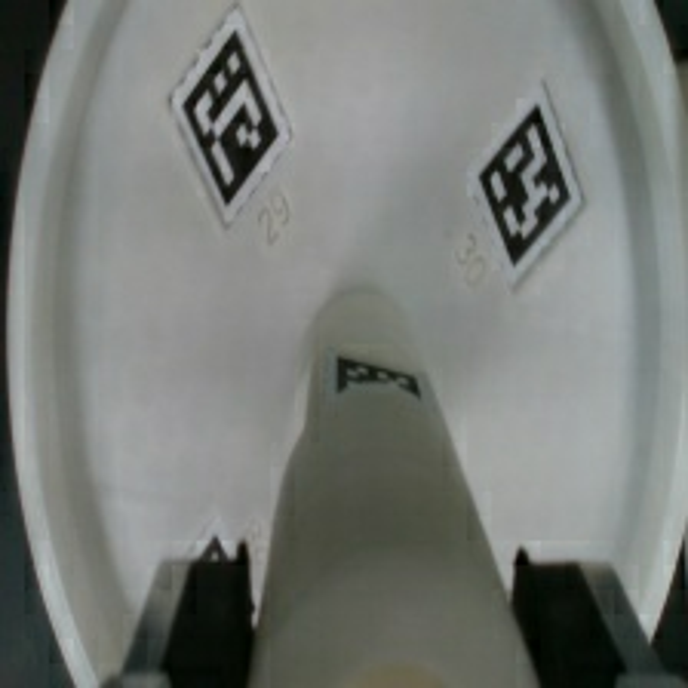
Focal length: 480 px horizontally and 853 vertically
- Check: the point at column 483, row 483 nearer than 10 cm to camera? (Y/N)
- N
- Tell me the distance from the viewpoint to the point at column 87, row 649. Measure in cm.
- Somewhere near 15.4 cm.
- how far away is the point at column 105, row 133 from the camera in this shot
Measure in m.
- 0.141 m.
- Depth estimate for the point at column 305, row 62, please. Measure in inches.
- Approximately 5.5 in.
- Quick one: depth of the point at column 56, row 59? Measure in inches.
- Looks like 5.0 in.
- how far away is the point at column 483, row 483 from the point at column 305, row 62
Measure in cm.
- roughly 9.4 cm
